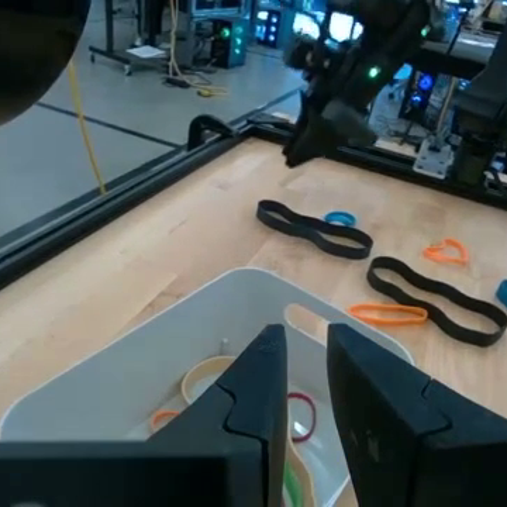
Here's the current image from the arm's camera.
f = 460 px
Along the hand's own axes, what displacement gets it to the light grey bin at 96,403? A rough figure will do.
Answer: Left 102 millimeters, down 106 millimeters, forward 112 millimeters.
